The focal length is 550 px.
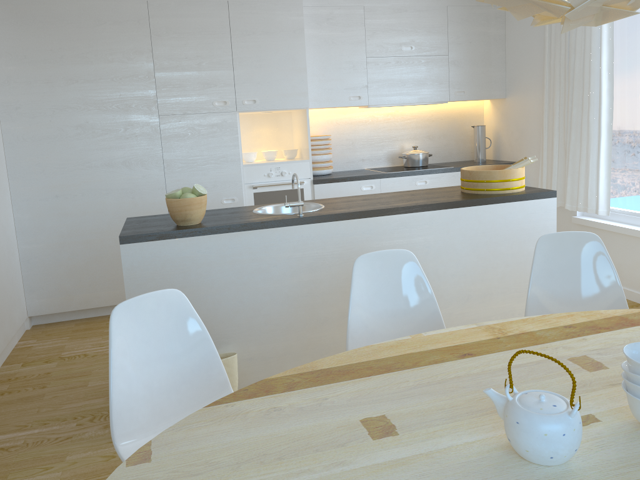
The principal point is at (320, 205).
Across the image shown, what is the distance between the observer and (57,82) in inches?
159

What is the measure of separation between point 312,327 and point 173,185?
2.01 metres

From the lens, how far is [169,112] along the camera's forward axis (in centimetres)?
428

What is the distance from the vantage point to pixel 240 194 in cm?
452

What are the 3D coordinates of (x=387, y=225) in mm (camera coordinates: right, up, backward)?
(360, -107, -2939)

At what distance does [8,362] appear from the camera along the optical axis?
11.8 feet

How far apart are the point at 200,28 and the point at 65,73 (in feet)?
3.42

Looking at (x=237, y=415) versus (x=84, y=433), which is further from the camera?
(x=84, y=433)

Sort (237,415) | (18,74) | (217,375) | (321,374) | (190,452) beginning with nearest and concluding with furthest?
(190,452), (237,415), (321,374), (217,375), (18,74)

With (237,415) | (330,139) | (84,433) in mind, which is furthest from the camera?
(330,139)

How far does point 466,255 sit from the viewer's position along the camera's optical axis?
3.09 meters

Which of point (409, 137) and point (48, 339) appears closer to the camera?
point (48, 339)

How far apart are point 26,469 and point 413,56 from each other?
4161mm

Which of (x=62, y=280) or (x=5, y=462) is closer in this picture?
(x=5, y=462)

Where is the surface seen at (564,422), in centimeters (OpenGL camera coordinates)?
(46, -41, -105)

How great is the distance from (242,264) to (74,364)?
1.56 meters

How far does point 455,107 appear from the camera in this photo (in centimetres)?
559

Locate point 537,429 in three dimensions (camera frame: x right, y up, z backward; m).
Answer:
(0.41, -0.43, -1.05)

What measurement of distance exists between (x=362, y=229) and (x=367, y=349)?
1.26 meters

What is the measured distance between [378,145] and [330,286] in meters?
2.76

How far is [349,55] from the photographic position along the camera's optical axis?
4.82 metres

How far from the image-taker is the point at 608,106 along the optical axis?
4044 millimetres

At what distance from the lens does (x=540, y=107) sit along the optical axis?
482 centimetres
